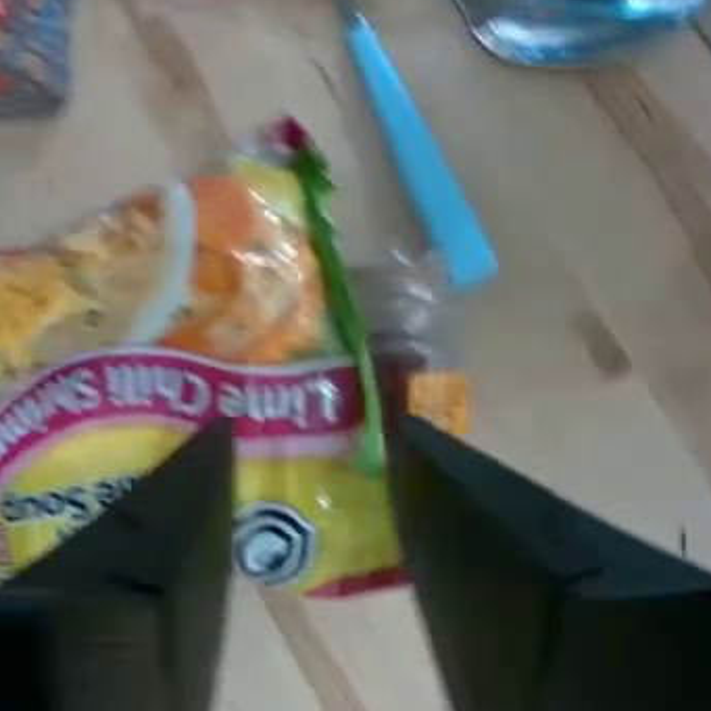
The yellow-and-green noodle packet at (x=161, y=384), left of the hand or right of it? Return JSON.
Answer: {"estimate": "left"}
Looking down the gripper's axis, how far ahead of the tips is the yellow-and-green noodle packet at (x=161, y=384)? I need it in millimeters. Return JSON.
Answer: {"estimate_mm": 47}
